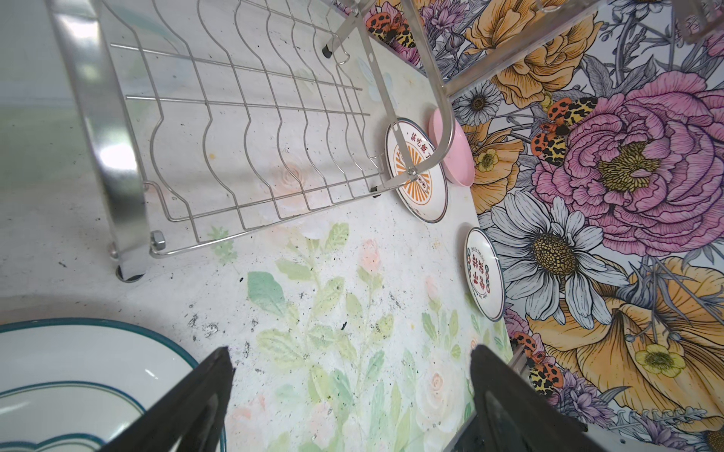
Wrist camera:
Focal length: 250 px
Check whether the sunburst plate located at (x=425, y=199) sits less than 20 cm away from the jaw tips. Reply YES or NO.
NO.

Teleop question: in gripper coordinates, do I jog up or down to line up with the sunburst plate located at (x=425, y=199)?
Down.

